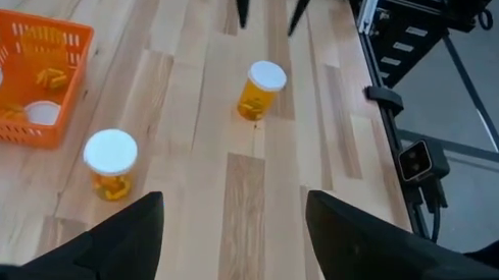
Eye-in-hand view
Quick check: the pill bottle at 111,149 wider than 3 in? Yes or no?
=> No.
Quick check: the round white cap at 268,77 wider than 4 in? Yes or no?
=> No.
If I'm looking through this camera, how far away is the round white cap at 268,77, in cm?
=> It's about 38.7 cm away.
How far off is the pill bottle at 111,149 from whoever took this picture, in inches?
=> Approximately 11.4 in.
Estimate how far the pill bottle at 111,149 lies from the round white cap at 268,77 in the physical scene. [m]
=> It's about 0.201 m.
